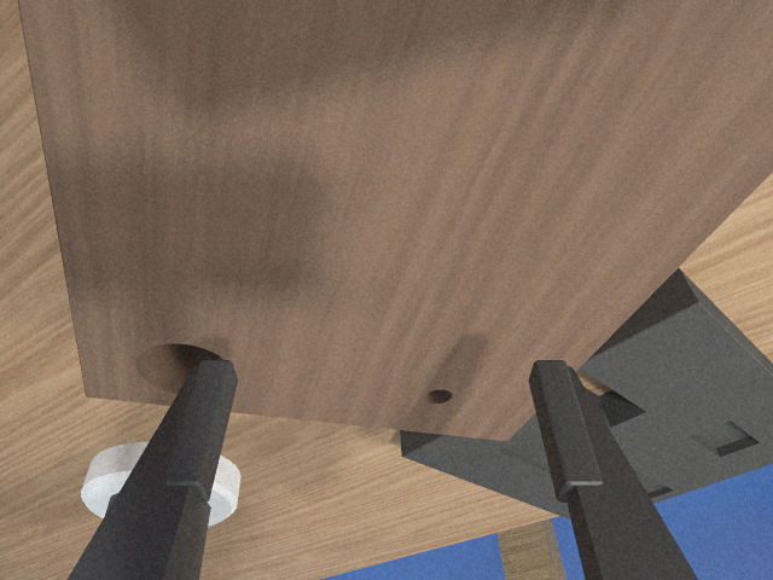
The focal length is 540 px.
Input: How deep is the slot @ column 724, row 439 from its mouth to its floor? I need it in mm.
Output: 5
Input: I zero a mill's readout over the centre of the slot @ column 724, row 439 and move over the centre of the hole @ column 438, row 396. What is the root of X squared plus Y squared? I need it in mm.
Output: 206
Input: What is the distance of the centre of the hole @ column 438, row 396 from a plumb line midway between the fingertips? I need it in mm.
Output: 63
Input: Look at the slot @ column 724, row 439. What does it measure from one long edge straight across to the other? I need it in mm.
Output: 23
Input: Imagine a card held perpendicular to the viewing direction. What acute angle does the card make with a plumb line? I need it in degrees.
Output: 42
